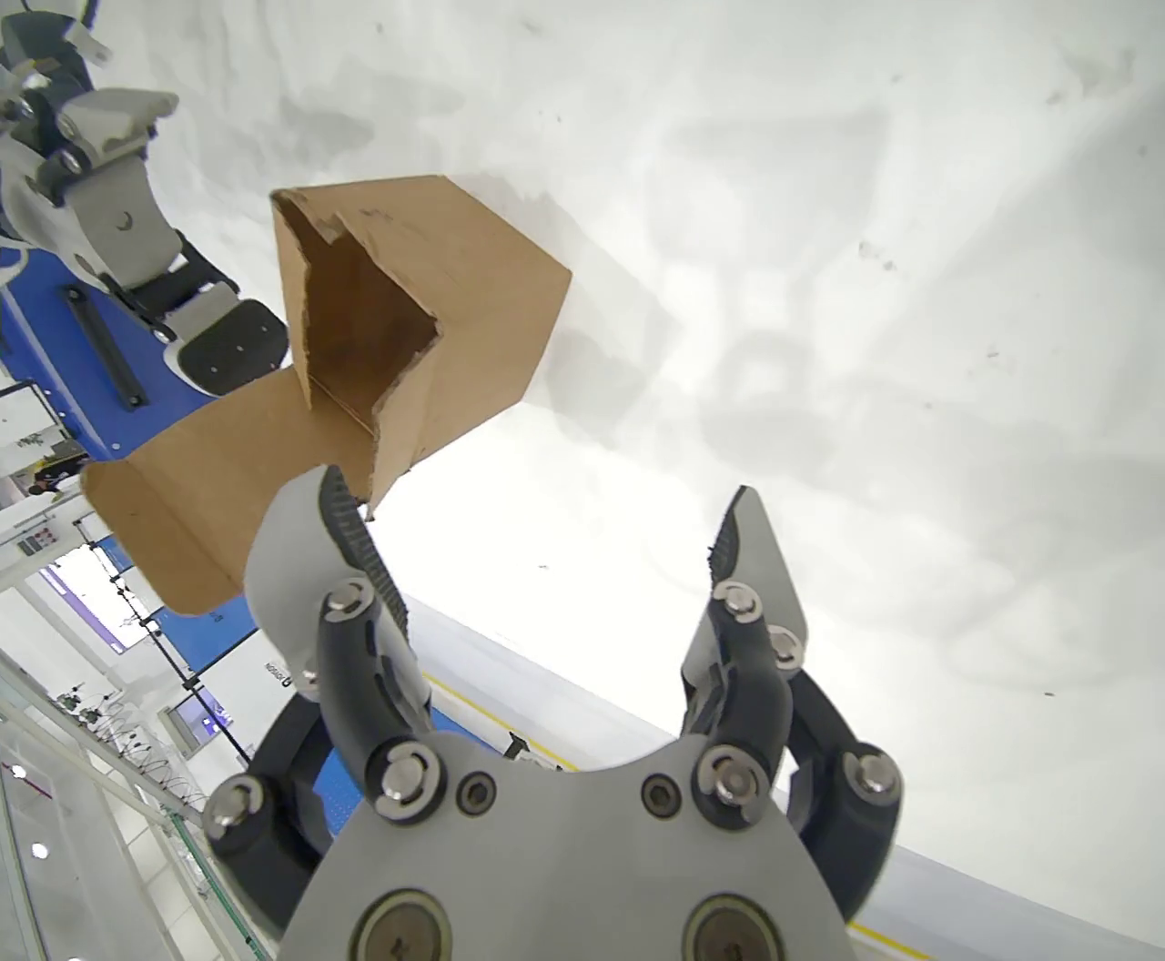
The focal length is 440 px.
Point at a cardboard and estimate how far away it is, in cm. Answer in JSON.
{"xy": [390, 338], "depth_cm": 22.3}
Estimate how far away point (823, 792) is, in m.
0.070
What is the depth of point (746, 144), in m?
0.133
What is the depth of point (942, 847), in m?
0.248
